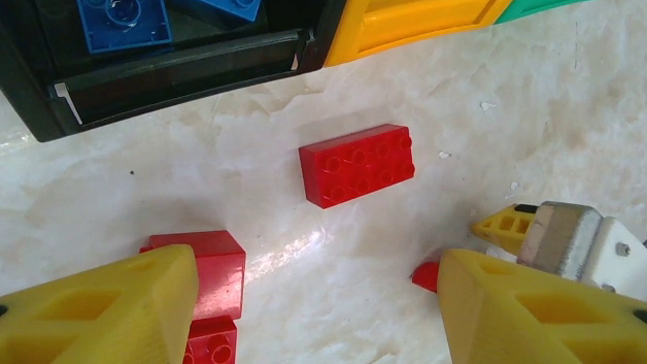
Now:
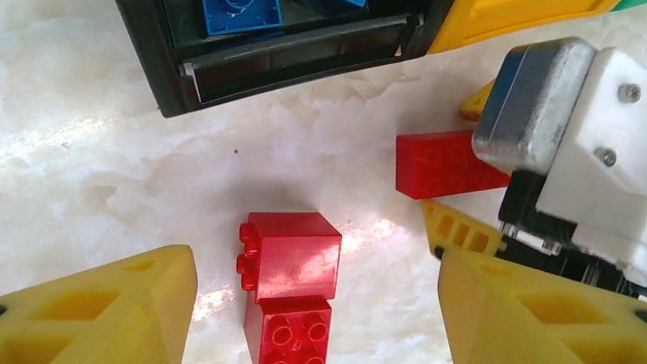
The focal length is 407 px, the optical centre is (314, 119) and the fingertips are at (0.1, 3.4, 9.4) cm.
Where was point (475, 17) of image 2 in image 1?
[367, 30]
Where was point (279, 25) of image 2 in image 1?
[169, 41]
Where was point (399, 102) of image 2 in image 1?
[304, 114]
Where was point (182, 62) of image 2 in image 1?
[53, 83]
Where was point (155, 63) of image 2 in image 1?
[16, 85]
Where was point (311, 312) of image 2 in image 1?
[216, 335]
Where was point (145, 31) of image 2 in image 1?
out of view
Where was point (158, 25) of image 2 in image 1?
[13, 44]
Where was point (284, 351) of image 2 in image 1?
out of view
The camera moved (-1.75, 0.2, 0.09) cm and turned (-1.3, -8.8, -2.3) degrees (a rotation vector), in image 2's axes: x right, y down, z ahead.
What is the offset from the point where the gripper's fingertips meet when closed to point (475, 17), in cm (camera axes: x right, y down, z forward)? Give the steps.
Match in image 1: (367, 30)
Lens distortion: small
With the camera's turn undone = (367, 30) rotated by (1.3, 8.8, 2.3) degrees = (437, 21)
Parallax in x = 437 - 475 = -38 px
Pixels from centre = 437 - 314 = 123 px
Depth = (focal length × move right - pixels from centre × move ahead) / parallax = (407 × (-1.75) - 123 × 0.09) / (-38) = (-712.25 - 11.07) / (-38) = -723.32 / (-38) = 19.0 cm
Right of the camera = (x - centre x) × depth / focal length = (475 - 314) × 19.0 / 407 = 7.5 cm
Down from the camera = (y - centre y) × depth / focal length = (17 - 119) × 19.0 / 407 = -4.8 cm
Offset = (right, down, depth) - fingertips = (7.5, -4.8, 19.0) - (0.1, 3.4, 9.4) = (7.4, -8.2, 9.6) cm
If I closed now, would that point be between the fingertips? no
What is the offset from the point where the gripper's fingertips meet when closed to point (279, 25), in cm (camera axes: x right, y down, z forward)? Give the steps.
Match in image 1: (169, 41)
Lens distortion: small
With the camera's turn undone = (169, 41) rotated by (1.3, 8.8, 2.3) degrees = (239, 30)
Parallax in x = 239 - 279 = -40 px
Pixels from centre = 239 - 314 = -75 px
Depth = (focal length × move right - pixels from centre × move ahead) / parallax = (407 × (-1.75) - (-75) × 0.09) / (-40) = (-712.25 - (-6.75)) / (-40) = -705.5 / (-40) = 17.6 cm
Right of the camera = (x - centre x) × depth / focal length = (279 - 314) × 17.6 / 407 = -1.5 cm
Down from the camera = (y - centre y) × depth / focal length = (25 - 119) × 17.6 / 407 = -4.1 cm
Offset = (right, down, depth) - fingertips = (-1.5, -4.1, 17.6) - (0.1, 3.4, 9.4) = (-1.6, -7.5, 8.2) cm
If I closed now, would that point be between the fingertips? no
